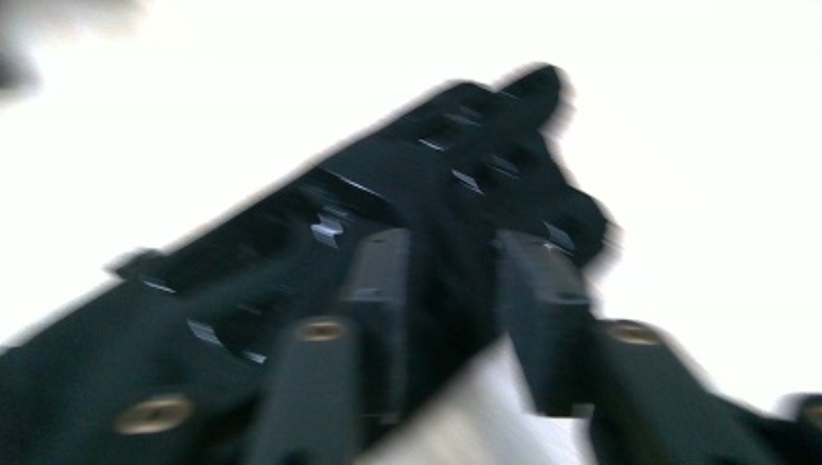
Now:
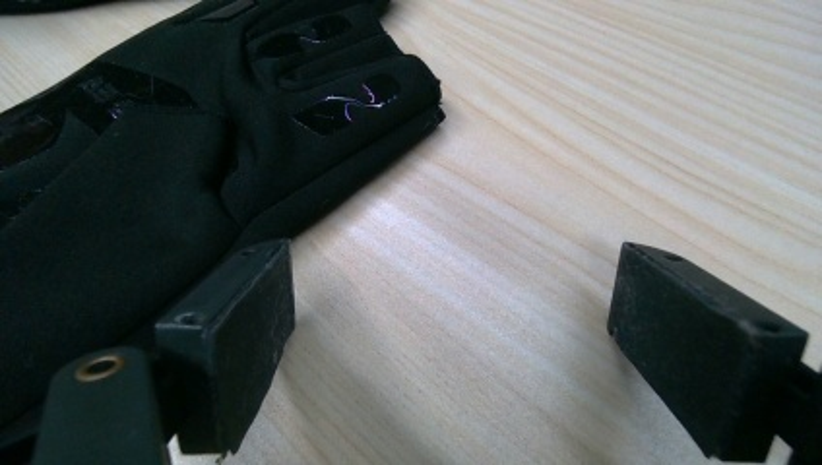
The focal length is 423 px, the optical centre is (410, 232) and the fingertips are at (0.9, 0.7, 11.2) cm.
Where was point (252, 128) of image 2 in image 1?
[461, 257]
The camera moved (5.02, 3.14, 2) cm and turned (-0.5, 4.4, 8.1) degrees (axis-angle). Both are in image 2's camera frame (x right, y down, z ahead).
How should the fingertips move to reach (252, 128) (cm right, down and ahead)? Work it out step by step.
Match in image 1: (461, 257)
Lens distortion: small
Corrected for the turn = (461, 257) rotated by (0.5, -4.4, -8.1) degrees = (431, 248)
Disparity in x = 431 - 252 = 179 px
Pixels from centre = 431 - 410 = 21 px
Depth = (focal length · move right - pixels from centre · move ahead) / disparity = (423 · 5.02 - 21 · 2) / 179 = (2123.46 - 42) / 179 = 2081.46 / 179 = 11.6 cm
Right of the camera = (x - centre x) · depth / focal length = (252 - 410) · 11.6 / 423 = -4.3 cm
Down from the camera = (y - centre y) · depth / focal length = (128 - 232) · 11.6 / 423 = -2.9 cm
From the fingertips = (right, down, depth) - fingertips = (-4.3, -2.9, 11.6) - (0.9, 0.7, 11.2) = (-5.2, -3.6, 0.4) cm
Is that point where the fingertips would close? no
